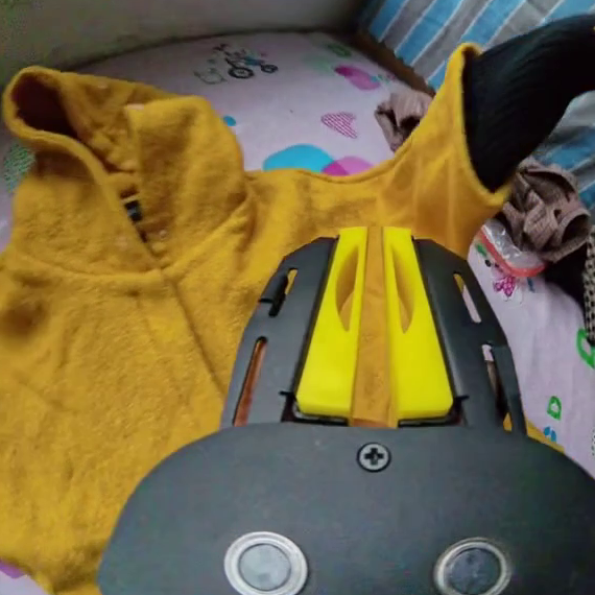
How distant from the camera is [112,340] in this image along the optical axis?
27.4cm

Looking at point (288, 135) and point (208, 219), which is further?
point (288, 135)

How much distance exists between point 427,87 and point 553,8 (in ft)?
1.60

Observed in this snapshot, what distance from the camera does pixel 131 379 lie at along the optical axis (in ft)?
0.89

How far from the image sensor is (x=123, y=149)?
1.149ft

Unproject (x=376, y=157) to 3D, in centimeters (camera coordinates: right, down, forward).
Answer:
(15.7, -28.9, 54.3)

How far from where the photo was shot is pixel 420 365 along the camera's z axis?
0.07 m

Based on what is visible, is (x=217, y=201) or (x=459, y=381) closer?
(x=459, y=381)

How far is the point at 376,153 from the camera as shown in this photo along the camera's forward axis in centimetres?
55.0

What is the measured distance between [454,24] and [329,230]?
2.697 ft

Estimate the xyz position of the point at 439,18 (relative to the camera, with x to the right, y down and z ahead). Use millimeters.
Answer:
(392, -834, 538)

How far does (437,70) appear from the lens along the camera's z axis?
65.9cm

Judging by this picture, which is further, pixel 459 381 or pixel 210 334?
pixel 210 334

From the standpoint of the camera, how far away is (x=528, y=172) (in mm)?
472

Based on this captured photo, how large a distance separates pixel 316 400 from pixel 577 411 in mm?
671

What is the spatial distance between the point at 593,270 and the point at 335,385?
862 millimetres

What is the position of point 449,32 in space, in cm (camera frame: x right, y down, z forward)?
(42.3, -78.6, 55.2)

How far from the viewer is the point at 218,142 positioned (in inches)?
12.81

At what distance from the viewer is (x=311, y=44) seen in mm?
717

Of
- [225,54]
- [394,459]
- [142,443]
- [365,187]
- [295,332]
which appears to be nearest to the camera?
[394,459]

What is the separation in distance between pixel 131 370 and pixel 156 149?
23.2cm

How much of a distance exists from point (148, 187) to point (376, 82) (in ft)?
2.56

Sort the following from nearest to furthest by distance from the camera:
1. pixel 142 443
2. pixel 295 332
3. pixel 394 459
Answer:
pixel 394 459 < pixel 295 332 < pixel 142 443
